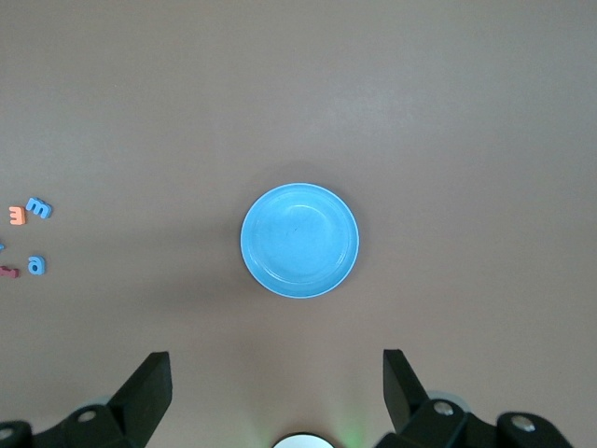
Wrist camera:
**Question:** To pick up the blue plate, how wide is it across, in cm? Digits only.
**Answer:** 19.7

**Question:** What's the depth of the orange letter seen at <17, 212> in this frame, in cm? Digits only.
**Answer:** 62.2

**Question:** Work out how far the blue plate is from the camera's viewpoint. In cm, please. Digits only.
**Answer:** 62.3

